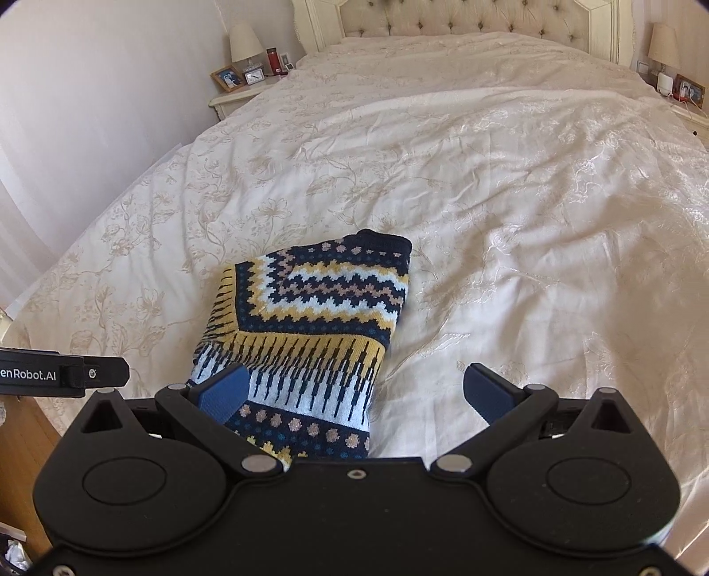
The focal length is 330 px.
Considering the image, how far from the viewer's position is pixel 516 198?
407 mm

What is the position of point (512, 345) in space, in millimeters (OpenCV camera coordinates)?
(149, 53, 289)

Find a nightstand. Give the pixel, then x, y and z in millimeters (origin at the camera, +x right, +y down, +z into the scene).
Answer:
[234,99], at (-623, -963, 1384)

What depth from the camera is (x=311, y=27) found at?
122.2 cm

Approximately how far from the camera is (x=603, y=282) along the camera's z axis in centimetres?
30.1

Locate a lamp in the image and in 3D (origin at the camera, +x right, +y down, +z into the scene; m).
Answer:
(244, 44), at (-0.587, -1.276, 1.287)

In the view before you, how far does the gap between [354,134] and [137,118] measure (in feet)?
3.891

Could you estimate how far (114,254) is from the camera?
49.6 centimetres

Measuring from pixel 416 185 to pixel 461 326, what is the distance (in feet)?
0.815

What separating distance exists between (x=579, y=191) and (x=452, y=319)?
12.71 inches

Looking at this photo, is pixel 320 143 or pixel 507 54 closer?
pixel 320 143

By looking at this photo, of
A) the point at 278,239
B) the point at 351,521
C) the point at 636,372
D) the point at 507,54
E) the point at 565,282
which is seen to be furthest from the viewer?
the point at 507,54

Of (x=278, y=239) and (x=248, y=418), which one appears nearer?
(x=248, y=418)

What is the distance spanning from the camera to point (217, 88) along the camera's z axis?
57.98 inches

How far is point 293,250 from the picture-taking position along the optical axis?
39.0 cm

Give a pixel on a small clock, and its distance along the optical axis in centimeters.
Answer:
(254, 76), 141.3 centimeters

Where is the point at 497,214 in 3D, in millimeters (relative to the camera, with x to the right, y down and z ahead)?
(183, -99, 396)

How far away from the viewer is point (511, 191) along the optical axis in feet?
1.368

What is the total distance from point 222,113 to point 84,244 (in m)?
1.250

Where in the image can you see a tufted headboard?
(477,16)

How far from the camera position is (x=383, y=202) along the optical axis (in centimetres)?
45.6
